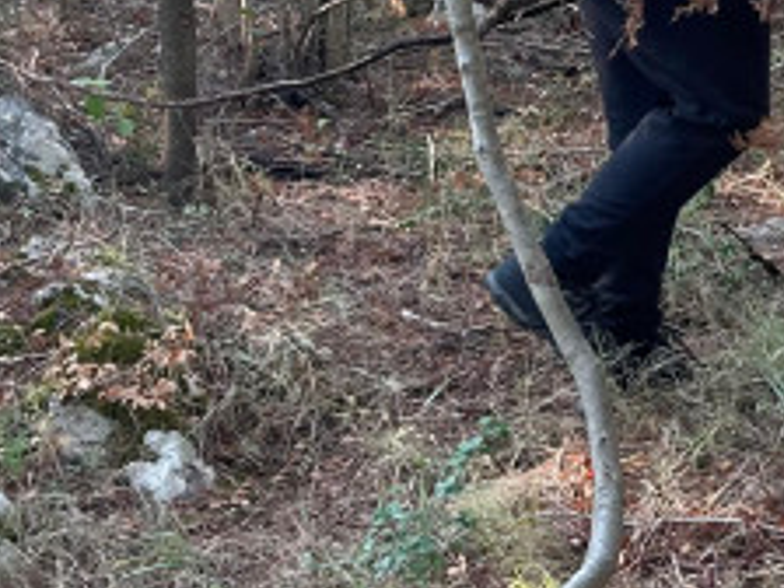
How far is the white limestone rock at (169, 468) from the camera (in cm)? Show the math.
Edges: (126, 474), (213, 474)
Physical span ~ 18.4 cm
Span in the image = 213 - 126 = 87 px
Focal length ~ 1690 px
Depth = focal length * physical span / span in the image = 1690 * 18.4 / 87 = 357.4 cm
